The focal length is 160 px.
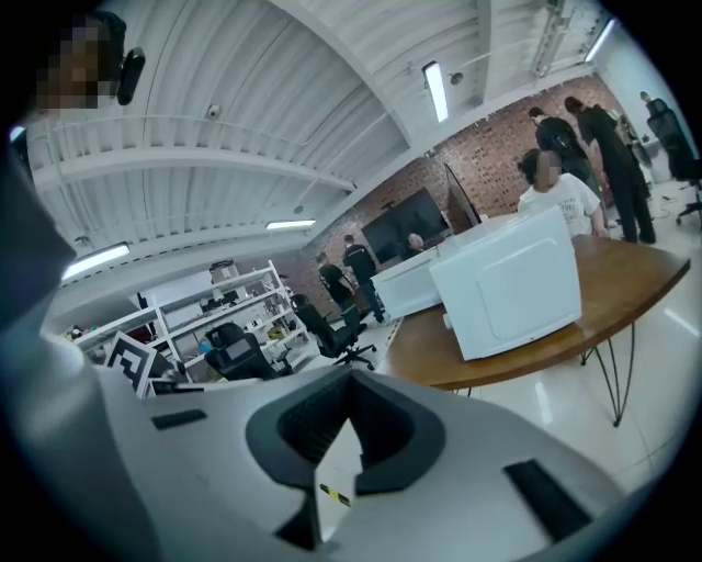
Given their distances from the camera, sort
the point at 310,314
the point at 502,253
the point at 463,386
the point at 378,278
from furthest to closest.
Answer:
the point at 310,314
the point at 378,278
the point at 463,386
the point at 502,253

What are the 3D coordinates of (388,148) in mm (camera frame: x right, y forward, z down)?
(766, 2806, -2660)

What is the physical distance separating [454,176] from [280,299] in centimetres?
343.8

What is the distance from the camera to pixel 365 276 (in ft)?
9.150

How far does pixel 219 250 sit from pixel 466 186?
4832mm

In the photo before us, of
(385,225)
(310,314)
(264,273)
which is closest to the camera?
(310,314)

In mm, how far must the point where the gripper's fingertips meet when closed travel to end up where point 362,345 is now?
2575

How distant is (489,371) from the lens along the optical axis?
0.270 m

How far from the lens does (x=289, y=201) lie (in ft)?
9.994

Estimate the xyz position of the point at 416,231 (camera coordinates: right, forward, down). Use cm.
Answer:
(98.7, 235.9, -73.8)

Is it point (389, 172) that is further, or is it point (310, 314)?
point (389, 172)

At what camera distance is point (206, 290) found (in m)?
2.034

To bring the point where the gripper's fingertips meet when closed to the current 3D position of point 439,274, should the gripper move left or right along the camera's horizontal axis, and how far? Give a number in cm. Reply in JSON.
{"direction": "right", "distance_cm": 17.9}

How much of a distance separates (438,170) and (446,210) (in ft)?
2.578

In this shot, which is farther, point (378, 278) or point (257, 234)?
point (257, 234)

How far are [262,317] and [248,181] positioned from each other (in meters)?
2.239

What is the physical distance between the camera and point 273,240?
12.262ft

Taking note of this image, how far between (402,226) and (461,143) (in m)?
2.155

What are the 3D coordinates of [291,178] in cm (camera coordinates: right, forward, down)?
(-101.0, 245.5, -171.3)

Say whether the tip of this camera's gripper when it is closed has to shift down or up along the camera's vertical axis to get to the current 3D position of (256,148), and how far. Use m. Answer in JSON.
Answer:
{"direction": "up", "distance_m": 1.669}

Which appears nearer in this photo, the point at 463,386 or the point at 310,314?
the point at 463,386

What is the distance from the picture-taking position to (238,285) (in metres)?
2.703

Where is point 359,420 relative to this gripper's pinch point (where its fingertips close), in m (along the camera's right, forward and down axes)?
(0.012, -0.020, 0.037)

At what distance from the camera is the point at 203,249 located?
248.2cm

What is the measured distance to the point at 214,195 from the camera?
1.838 meters

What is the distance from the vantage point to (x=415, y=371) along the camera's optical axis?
1.353ft

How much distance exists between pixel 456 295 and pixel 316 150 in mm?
2784
